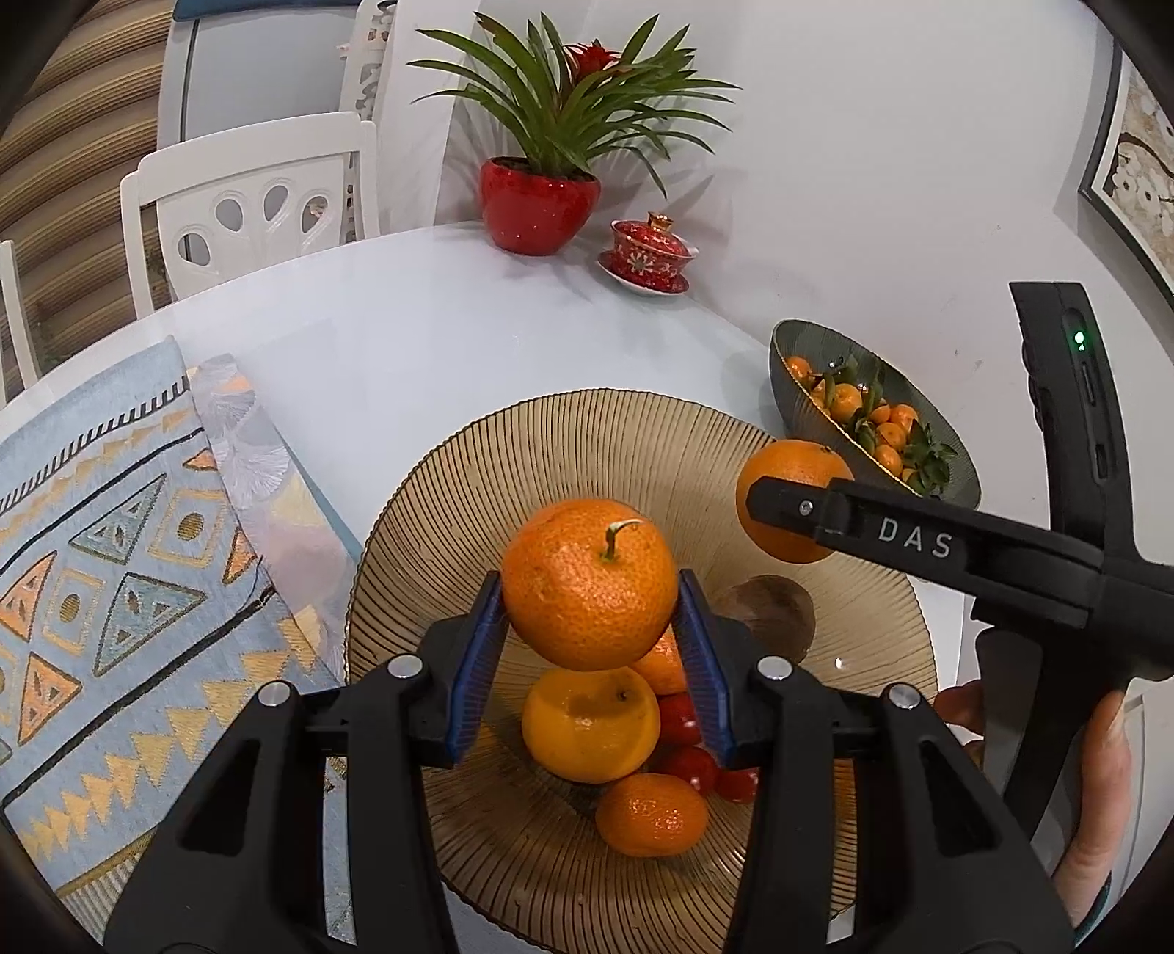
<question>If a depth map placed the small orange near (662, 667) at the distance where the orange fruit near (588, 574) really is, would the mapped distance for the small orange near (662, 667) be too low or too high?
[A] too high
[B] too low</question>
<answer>[B] too low</answer>
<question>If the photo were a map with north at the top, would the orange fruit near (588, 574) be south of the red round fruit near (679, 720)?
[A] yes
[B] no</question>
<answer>[B] no</answer>
